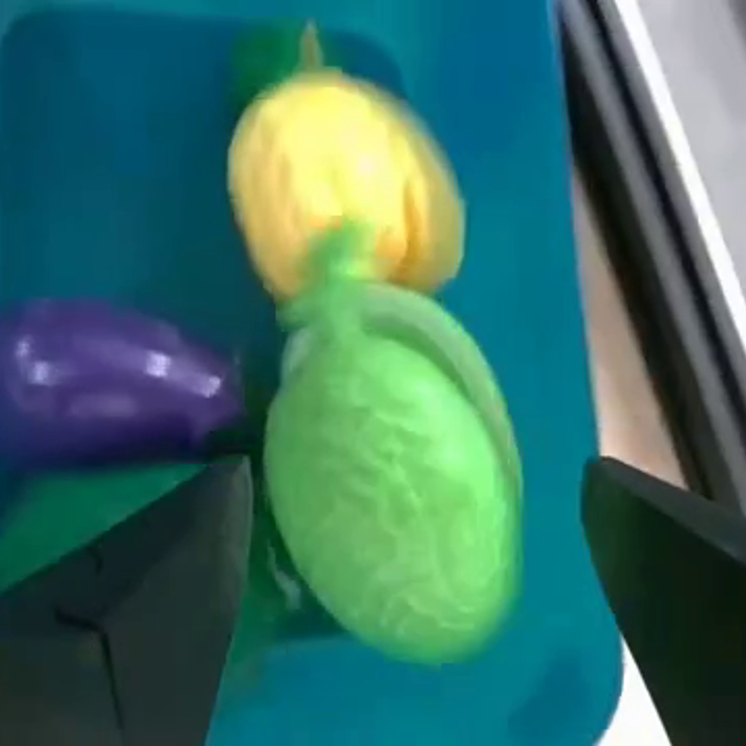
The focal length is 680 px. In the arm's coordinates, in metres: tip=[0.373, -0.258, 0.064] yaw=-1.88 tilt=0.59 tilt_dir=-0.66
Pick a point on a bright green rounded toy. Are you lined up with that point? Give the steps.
Bright green rounded toy: pixel (390, 452)
Spot straight below the gripper: (435, 485)
Gap right in the image ≈ -0.008 m
Gap up in the image ≈ 0.005 m
Image right, in the arm's axes = (cos(yaw), sin(yaw)) = (cos(-1.88), sin(-1.88)) = (-0.304, -0.953)
Image up, in the arm's axes = (-sin(yaw), cos(yaw)) = (0.953, -0.304)
Move = gap right · image right + gap up · image up = -0.008 · (-0.304, -0.953) + 0.005 · (0.953, -0.304) = (0.007, 0.006) m
New position = tip + move = (0.373, -0.258) + (0.007, 0.006) = (0.380, -0.252) m
Length of the move = √(0.007² + 0.006²) = 0.009 m
Lined up (within 0.02 m)? 0.009 < 0.02, so yes
